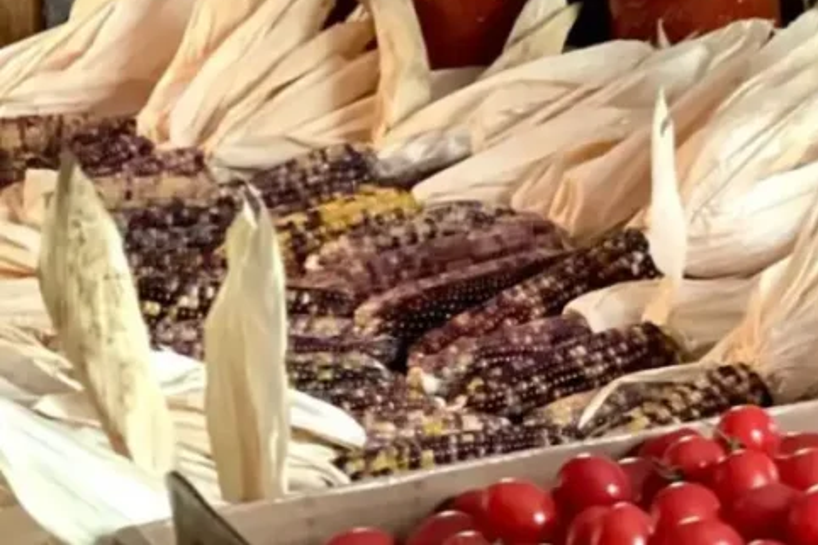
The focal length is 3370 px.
<question>Let me know the depth of the indian corn cob near (552, 289).</question>
<answer>1.81 m</answer>
